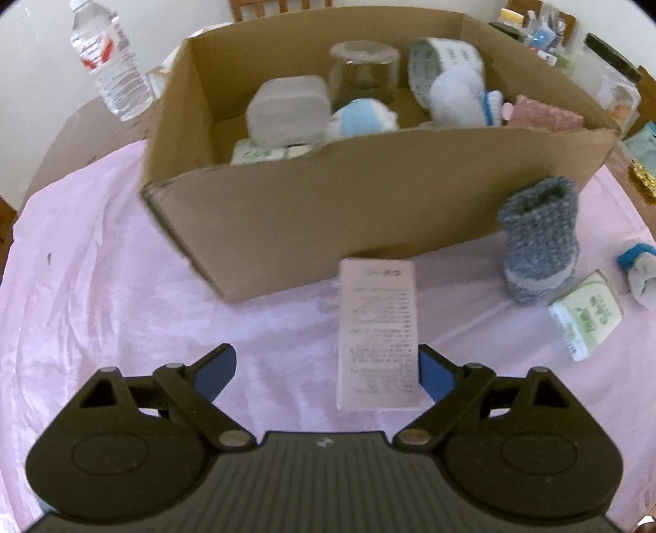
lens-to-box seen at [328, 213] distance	4.7 inches
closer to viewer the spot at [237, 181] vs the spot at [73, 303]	the spot at [237, 181]
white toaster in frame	no
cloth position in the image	[122, 287]
